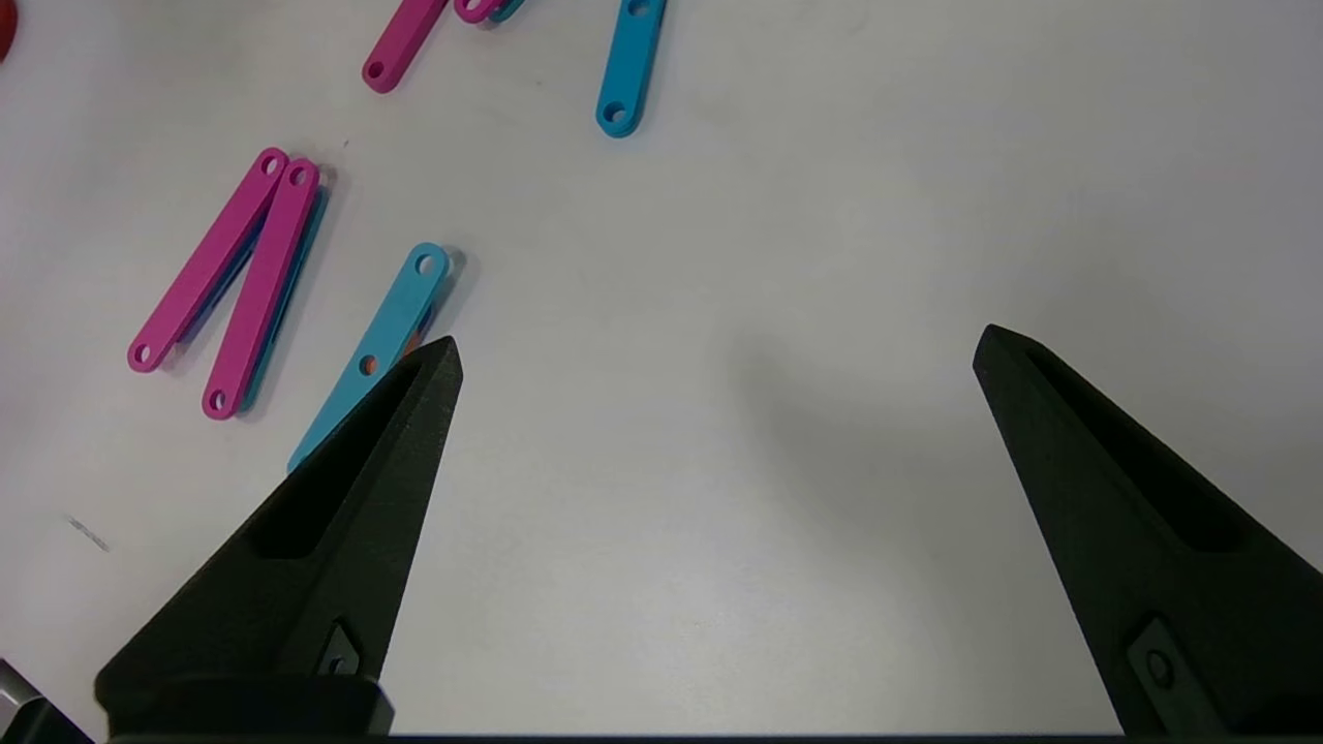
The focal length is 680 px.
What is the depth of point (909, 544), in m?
0.23
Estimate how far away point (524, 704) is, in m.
0.25
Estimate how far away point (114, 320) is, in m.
0.35
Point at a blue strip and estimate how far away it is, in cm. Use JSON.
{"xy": [406, 306], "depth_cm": 28.8}
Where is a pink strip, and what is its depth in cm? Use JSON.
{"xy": [222, 241], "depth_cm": 32.4}
